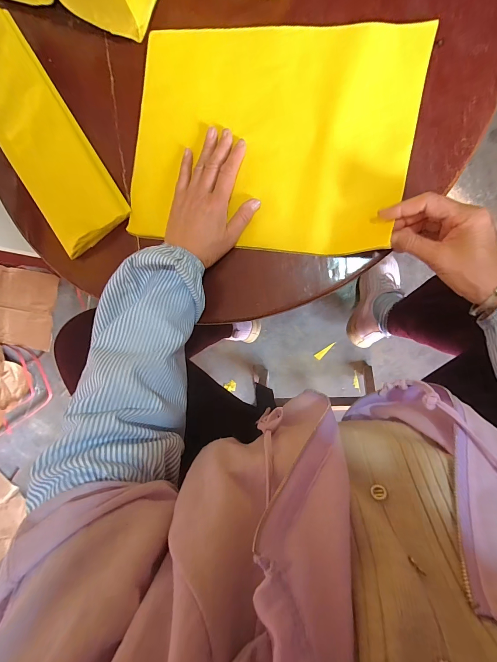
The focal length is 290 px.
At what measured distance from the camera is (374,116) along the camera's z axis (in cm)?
35.1

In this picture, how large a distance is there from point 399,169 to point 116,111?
39.2 cm

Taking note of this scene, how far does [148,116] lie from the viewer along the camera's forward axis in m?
0.393

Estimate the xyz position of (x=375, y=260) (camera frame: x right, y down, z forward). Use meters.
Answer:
(0.164, -0.091, 0.377)

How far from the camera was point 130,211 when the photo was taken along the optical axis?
41.3 cm

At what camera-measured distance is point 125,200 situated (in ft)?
1.360

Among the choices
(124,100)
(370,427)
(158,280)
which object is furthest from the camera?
(124,100)

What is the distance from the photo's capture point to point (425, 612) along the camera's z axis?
0.489 ft

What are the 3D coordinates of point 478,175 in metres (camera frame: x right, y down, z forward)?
(0.616, -0.419, 0.785)

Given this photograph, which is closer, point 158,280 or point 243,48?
point 158,280

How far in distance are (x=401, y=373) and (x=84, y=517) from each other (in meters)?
0.868

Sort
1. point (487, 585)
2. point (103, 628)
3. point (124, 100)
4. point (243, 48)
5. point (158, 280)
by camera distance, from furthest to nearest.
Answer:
point (124, 100)
point (243, 48)
point (158, 280)
point (487, 585)
point (103, 628)

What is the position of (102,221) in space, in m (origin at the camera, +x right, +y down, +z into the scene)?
(-0.202, -0.152, 0.405)

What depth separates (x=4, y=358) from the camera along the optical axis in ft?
3.469

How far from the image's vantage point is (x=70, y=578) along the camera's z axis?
6.32 inches

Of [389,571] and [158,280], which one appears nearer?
[389,571]

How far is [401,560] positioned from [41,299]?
1306 millimetres

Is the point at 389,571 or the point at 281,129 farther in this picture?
the point at 281,129

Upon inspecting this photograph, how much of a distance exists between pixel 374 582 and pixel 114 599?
0.135m

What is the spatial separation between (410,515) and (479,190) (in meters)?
0.940

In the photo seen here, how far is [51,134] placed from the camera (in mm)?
412

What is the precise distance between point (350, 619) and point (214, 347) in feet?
2.614

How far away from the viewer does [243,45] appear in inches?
14.50
